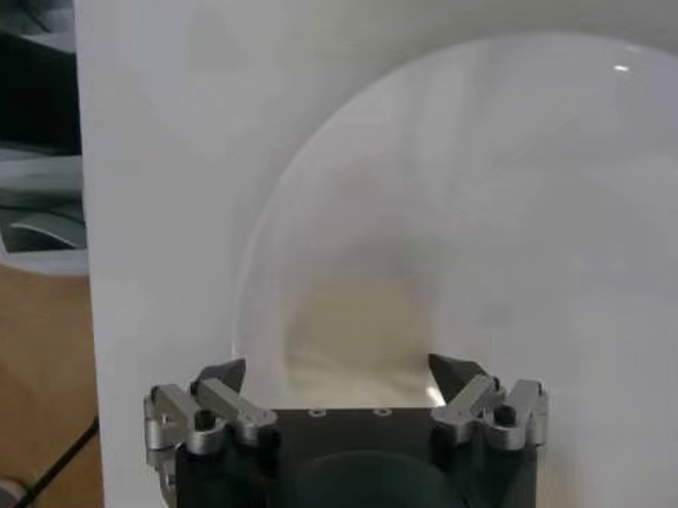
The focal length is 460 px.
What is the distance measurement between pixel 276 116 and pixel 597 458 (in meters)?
0.26

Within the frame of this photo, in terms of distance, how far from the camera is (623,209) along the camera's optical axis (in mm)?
247

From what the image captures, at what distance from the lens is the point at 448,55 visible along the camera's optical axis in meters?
0.23

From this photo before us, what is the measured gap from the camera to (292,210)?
240mm

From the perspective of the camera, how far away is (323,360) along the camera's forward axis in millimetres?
259

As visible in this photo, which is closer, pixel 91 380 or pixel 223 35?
pixel 223 35

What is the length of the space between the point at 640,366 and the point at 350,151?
0.640ft

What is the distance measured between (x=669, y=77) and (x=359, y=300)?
187 millimetres

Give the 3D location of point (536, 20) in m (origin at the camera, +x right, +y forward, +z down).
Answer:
(0.107, 0.253, -0.127)

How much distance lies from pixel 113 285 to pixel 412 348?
0.18 m

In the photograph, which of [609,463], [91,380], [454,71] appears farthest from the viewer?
[91,380]

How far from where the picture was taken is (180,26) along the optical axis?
0.866 ft

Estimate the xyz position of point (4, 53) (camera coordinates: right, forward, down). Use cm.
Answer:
(-49.1, 64.5, -29.5)

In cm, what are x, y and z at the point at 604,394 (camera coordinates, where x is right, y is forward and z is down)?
(14.5, 25.3, 7.7)

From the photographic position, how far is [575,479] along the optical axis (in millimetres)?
255

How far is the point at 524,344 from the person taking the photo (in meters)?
0.26

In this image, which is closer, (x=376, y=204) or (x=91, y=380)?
(x=376, y=204)

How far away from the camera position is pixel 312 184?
0.24m

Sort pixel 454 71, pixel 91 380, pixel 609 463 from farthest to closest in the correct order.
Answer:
pixel 91 380
pixel 609 463
pixel 454 71

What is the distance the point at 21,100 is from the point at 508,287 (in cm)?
74.3

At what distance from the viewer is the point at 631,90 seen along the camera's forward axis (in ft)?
0.76

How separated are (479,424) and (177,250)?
0.19 m

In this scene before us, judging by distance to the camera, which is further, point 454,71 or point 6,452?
point 6,452
